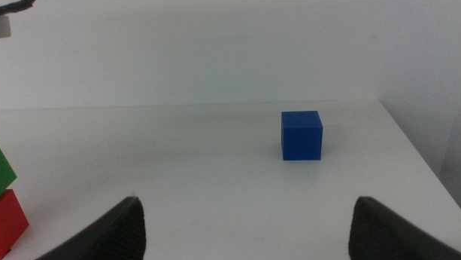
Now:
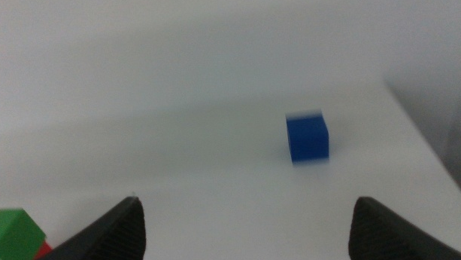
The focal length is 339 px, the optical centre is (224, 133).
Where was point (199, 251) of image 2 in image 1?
[181, 232]
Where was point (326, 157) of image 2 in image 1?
[318, 158]
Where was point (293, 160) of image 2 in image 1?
[284, 159]
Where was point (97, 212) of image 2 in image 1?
[79, 194]
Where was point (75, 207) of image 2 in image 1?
[58, 189]
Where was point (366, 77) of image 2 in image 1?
[361, 98]
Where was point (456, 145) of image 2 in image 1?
[449, 173]
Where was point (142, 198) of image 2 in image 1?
[128, 184]
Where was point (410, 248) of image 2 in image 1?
on the gripper
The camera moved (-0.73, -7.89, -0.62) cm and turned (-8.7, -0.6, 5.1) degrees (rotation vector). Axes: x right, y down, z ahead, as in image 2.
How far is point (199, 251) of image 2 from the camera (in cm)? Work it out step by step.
Match in image 1: (181, 232)
Lens distortion: small
Corrected for the turn = (181, 232) rotated by (8.7, 0.6, -5.1) degrees = (192, 181)
Disparity in y = 181 - 251 = -70 px
Pixels from centre = 181 - 133 = 48 px
Depth = (focal length * move down - pixels from centre * move ahead) / disparity = (339 * (-7.89) - 48 * (-0.62)) / (-70) = (-2674.71 - (-29.76)) / (-70) = -2644.95 / (-70) = 37.8 cm
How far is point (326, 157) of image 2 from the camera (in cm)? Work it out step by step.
Match in image 1: (318, 158)
Lens distortion: small
Corrected for the turn = (318, 158) rotated by (8.7, 0.6, -5.1) degrees = (322, 98)
Disparity in y = 98 - 157 = -59 px
Pixels from centre = 98 - 133 = -35 px
Depth = (focal length * move down - pixels from centre * move ahead) / disparity = (339 * (-7.89) - (-35) * (-0.62)) / (-59) = (-2674.71 - 21.7) / (-59) = -2696.41 / (-59) = 45.7 cm
